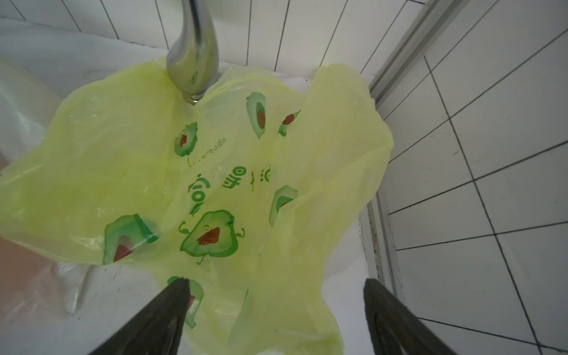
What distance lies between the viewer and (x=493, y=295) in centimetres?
18.0

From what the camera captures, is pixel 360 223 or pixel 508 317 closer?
pixel 508 317

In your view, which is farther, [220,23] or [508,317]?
[220,23]

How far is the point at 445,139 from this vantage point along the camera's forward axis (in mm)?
241

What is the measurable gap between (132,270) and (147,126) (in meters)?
0.137

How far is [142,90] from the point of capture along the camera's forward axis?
0.626 ft

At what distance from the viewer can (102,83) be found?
6.66 inches

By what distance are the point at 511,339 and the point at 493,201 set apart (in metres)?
0.108

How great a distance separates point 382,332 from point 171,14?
0.403 metres

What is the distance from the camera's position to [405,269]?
0.903 ft

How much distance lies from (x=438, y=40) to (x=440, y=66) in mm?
34

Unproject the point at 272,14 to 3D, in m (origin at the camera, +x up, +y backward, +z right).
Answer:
(0.219, -0.286, -0.005)

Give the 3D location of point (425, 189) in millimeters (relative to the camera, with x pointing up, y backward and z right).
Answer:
(-15, -261, 197)

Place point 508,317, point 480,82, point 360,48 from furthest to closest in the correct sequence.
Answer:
point 360,48, point 480,82, point 508,317

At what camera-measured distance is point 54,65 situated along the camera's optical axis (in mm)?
288

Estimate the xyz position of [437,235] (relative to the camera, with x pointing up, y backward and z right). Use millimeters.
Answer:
(-65, -237, 194)

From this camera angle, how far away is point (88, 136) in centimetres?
15.7

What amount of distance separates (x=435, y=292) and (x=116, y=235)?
33.0 centimetres

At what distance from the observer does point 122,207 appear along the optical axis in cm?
16.0

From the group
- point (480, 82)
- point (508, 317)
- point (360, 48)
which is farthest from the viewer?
point (360, 48)

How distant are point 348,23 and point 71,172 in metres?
0.360

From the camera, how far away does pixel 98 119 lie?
16.3cm

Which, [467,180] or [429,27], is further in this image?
[429,27]
